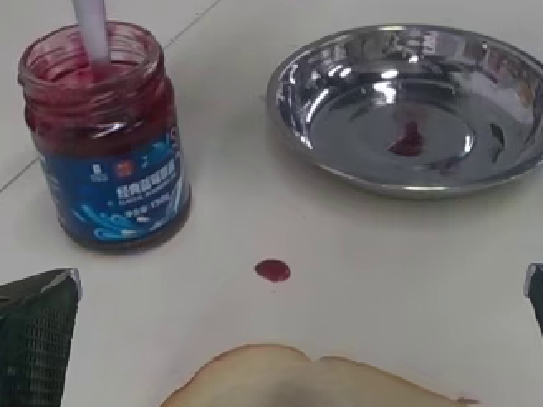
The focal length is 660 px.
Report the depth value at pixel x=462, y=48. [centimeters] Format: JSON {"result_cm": 34.9}
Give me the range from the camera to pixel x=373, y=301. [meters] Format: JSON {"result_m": 0.248}
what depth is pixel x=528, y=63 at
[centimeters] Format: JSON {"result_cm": 32.5}
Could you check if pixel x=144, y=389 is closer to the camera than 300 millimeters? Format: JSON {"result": true}
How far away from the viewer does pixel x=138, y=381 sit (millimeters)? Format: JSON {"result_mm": 224}
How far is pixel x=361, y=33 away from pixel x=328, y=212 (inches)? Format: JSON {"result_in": 4.7}
